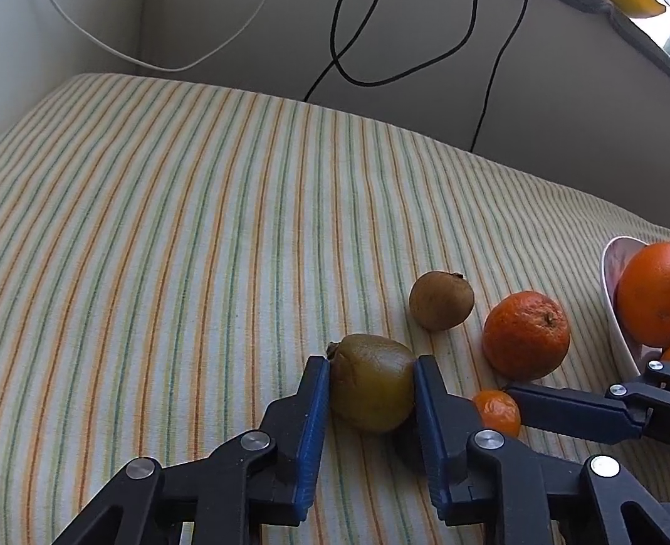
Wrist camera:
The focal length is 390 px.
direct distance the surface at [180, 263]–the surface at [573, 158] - 51.2 centimetres
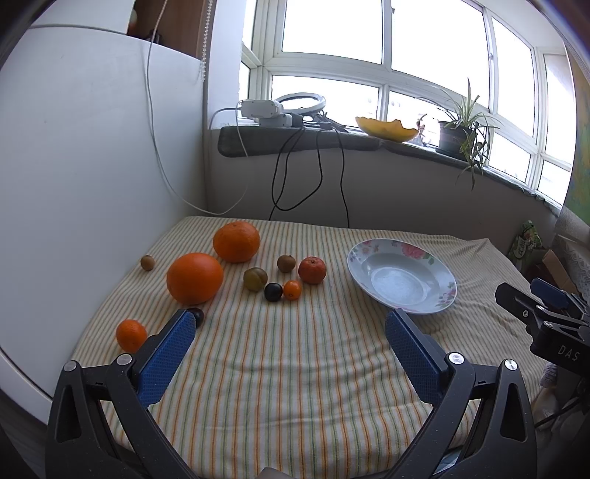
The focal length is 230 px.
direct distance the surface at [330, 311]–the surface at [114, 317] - 29.1 centimetres
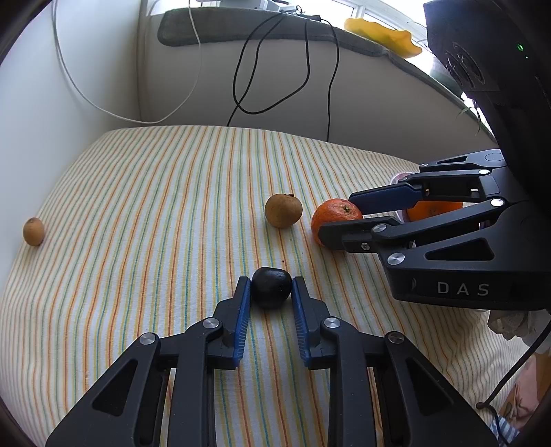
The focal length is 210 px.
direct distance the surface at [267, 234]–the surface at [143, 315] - 10.2 centimetres
